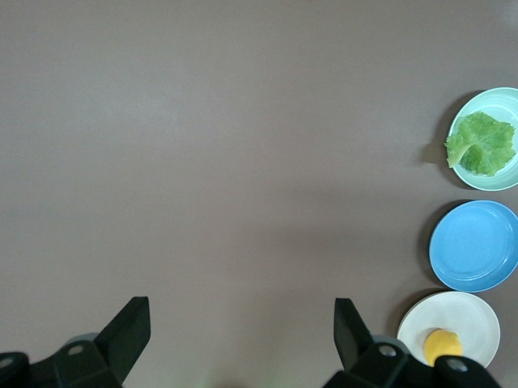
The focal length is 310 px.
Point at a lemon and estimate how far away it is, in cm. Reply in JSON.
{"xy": [441, 345], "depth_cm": 65.6}
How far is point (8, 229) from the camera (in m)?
0.626
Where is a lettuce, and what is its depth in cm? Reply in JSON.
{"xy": [483, 143], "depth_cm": 60.7}
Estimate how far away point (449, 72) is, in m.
0.605
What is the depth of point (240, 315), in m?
0.673
